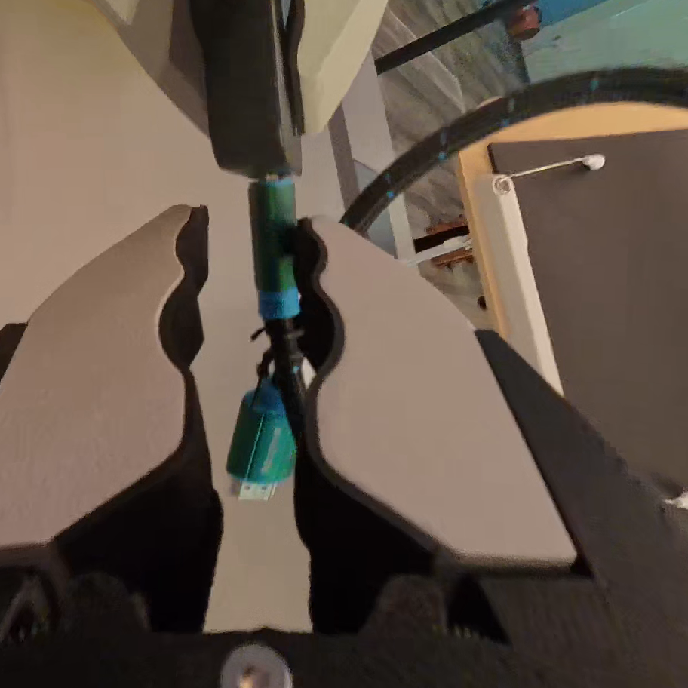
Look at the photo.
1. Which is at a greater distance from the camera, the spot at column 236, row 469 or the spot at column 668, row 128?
It's the spot at column 668, row 128.
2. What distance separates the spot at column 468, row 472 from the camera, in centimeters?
Depth: 7.7 cm.
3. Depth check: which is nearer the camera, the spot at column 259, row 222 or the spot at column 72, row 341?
The spot at column 72, row 341, it seems.
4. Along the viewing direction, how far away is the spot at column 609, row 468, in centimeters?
About 8.0 cm from the camera.
